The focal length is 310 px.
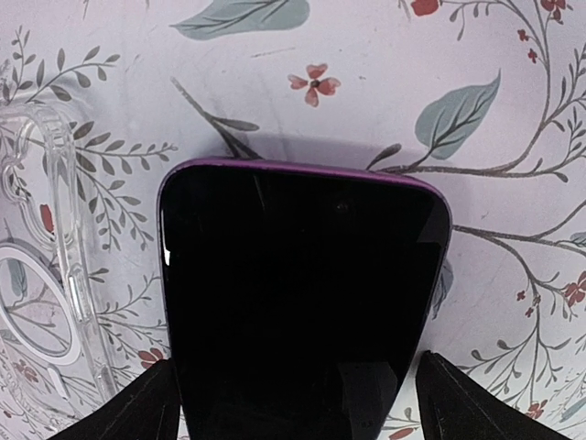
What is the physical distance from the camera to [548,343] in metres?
0.093

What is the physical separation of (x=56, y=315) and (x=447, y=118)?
146 millimetres

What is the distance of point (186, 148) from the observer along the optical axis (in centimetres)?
7.5

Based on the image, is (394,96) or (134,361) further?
(134,361)

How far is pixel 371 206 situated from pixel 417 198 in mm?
11

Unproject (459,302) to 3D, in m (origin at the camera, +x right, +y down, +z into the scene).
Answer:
(0.052, 0.026, 0.086)

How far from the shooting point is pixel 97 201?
7.9cm

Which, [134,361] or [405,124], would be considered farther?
[134,361]

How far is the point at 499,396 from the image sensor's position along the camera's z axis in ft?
0.329

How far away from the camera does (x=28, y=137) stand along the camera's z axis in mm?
73

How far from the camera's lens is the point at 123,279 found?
0.280ft

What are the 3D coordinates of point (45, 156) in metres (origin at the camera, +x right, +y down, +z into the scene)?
(-0.078, -0.019, 0.075)

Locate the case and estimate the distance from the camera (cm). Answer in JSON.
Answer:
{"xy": [46, 275], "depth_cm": 8.6}

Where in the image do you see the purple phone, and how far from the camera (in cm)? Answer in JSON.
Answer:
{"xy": [302, 302], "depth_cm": 7.7}

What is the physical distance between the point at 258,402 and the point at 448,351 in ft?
0.216

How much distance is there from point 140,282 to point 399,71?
0.093 m

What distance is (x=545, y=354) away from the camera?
3.72 inches

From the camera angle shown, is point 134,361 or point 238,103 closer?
point 238,103

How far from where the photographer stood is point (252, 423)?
0.092 m
